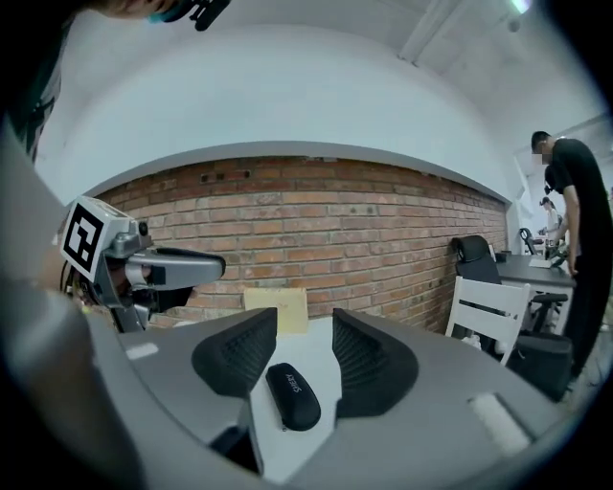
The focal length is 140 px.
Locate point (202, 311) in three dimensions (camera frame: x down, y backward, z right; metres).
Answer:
(0.305, -0.502, -0.438)

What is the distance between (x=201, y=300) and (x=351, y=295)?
0.64 m

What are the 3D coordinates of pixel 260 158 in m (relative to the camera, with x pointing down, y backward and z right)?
(-0.354, -0.567, -0.199)

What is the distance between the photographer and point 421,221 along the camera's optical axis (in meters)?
0.67

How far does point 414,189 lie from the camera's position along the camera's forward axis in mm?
669

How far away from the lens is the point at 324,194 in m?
0.60

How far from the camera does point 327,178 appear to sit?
1.977 feet

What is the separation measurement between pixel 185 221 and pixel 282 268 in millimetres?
467

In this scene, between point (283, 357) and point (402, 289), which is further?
point (402, 289)

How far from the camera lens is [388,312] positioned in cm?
60.9

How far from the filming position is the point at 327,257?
58.4 cm

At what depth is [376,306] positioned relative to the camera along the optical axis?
0.60 metres

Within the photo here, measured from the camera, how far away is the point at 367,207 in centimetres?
62.1

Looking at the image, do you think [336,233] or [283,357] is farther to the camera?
[336,233]

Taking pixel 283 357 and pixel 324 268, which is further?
pixel 324 268

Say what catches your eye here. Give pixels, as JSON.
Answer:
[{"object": "case", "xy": [292, 397]}]

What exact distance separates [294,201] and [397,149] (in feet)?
1.67

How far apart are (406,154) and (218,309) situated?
1047 mm
